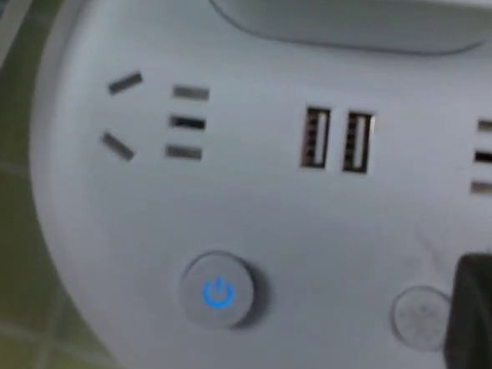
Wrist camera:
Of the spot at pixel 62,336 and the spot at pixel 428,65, the spot at pixel 62,336 is lower.
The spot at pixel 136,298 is 31 millimeters above the table.
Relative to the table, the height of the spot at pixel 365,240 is 32 millimeters.
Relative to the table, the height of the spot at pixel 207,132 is 31 millimeters.
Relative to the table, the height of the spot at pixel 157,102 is 31 millimeters.
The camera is 189 millimeters above the table.
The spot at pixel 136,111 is 31 millimeters above the table.
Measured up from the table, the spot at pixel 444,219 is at 31 millimeters.
